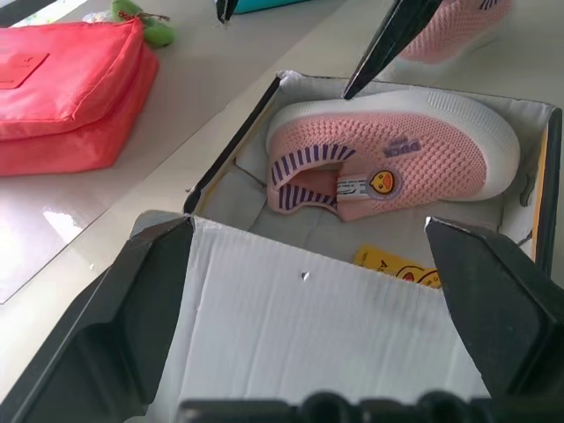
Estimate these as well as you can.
Q: checking depth order, the open shoebox @ (370, 220) or point (335, 313) nearer the camera?
A: Point (335, 313) is in front.
Q: Ranking point (60, 296) and point (99, 164) by distance from the camera, which comes out farther?
A: It's point (99, 164).
Q: Can you tell me which is farther away, point (217, 139) or point (116, 344)?
A: I think point (217, 139).
Q: Now find how far point (91, 45) is from the open shoebox @ (370, 220). A rough figure will do.
A: Somewhere around 308 millimeters.
Q: In this picture, how far from the camera is point (91, 45)? A rough figure will do.
A: I'd estimate 328 millimeters.
Q: Point (217, 139) is how far from point (116, 344)? A rough figure will do.
A: Somewhere around 262 millimeters.
Q: Give me the range from the camera to point (327, 92). A rough figure will do.
A: Roughly 245 millimeters from the viewpoint.
